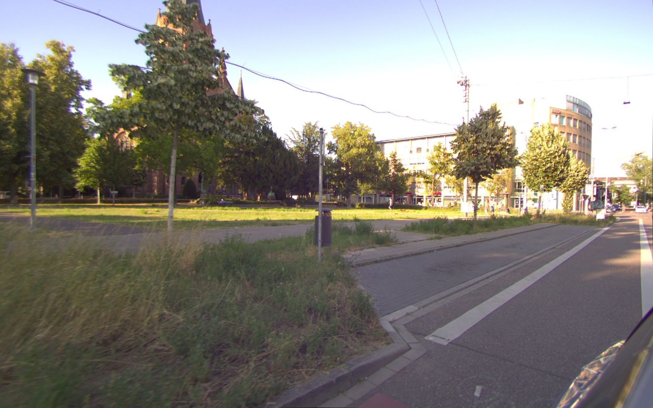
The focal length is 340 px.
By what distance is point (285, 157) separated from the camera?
48.9 m

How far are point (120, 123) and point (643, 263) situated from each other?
491 inches

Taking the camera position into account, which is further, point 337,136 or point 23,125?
point 337,136

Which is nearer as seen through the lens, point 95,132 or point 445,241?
point 95,132

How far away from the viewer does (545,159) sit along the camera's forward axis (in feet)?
87.2

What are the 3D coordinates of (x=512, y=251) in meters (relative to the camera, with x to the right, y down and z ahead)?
(5.92, 1.53, 10.49)

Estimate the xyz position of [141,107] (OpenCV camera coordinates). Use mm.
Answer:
(-3215, -1582, 6024)

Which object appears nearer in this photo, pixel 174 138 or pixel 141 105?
pixel 141 105

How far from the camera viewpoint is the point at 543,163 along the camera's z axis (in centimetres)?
2672

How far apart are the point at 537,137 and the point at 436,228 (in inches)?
779

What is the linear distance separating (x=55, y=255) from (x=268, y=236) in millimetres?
6736

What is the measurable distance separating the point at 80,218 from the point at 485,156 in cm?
2035

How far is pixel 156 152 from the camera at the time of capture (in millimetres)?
36152

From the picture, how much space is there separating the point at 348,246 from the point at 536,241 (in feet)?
28.7

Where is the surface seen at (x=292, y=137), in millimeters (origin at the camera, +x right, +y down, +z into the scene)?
(-5040, -10483, 58524)

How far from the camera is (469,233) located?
14631 mm

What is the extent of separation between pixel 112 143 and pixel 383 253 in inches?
1453

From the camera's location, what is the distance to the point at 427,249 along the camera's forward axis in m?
9.70

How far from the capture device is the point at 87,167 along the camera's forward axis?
123ft

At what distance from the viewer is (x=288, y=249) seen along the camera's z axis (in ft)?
27.7

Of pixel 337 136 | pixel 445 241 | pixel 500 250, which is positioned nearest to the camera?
pixel 500 250

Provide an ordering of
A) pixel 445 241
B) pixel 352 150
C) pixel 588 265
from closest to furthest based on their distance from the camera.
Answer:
1. pixel 588 265
2. pixel 445 241
3. pixel 352 150

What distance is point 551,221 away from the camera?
25202 millimetres
